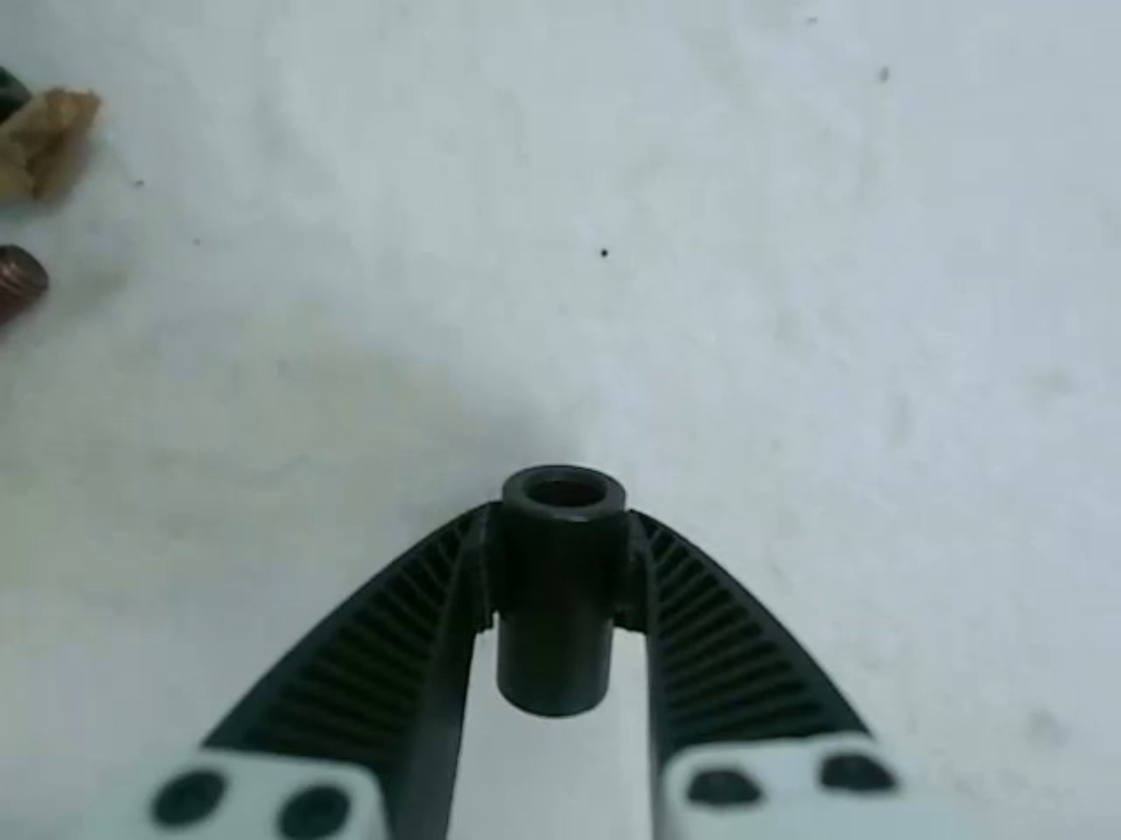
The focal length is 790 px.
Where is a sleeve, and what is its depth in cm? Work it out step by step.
Pixel: (563, 602)
Edges: (571, 466), (571, 716)
Size in the image = 716 − 466 = 250 px
True size ≈ 4.0 cm
Distance = focal length × true size / size in the image = 790 × 4.0 / 250 = 12.6 cm
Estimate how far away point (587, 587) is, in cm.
11.9
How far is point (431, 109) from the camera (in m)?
0.123
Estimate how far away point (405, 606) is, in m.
0.106
